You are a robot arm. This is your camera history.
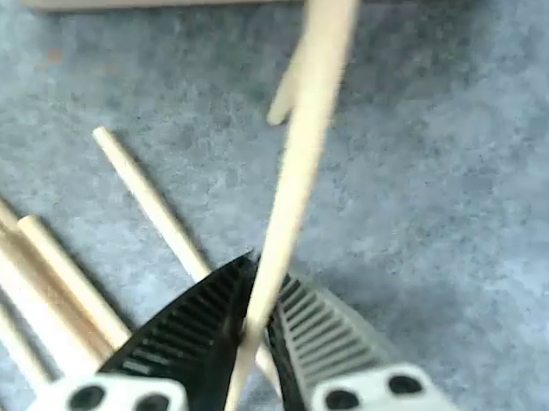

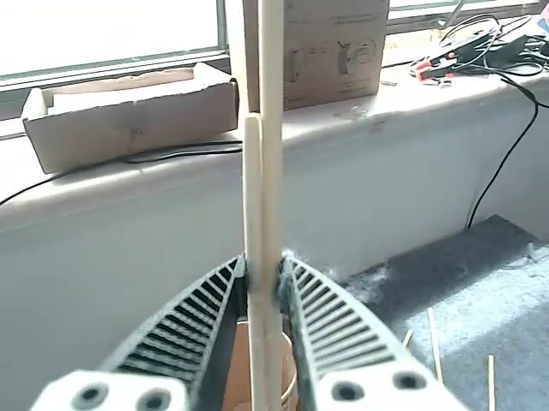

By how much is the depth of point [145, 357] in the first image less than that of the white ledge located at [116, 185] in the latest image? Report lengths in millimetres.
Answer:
262
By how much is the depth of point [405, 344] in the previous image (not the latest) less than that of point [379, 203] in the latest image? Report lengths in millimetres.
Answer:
420
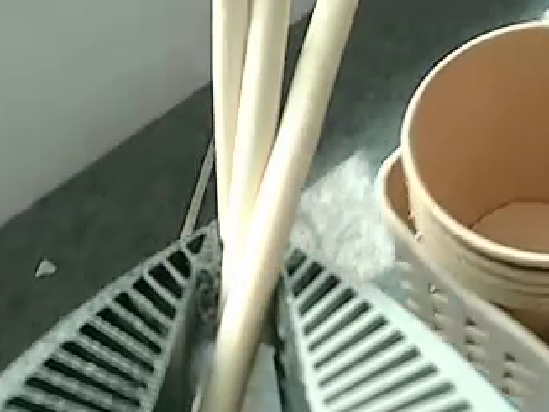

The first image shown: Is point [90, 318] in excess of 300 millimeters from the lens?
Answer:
no
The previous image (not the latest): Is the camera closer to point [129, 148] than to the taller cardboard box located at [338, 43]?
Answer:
yes
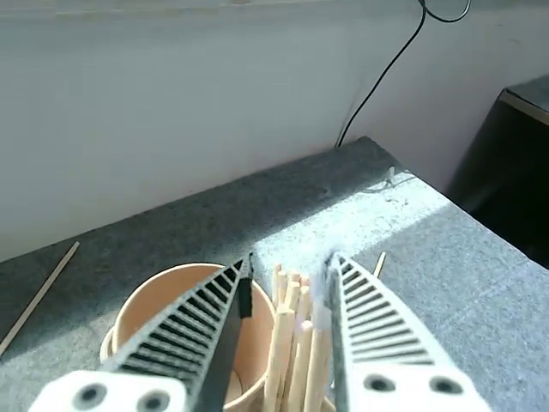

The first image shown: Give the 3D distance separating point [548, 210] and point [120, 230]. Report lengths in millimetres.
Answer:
138
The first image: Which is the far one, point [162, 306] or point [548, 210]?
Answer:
point [162, 306]
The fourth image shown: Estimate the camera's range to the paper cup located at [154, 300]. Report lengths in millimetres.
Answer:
197
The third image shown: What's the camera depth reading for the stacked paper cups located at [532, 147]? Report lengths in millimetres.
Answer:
254
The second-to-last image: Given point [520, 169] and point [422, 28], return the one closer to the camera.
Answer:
point [520, 169]
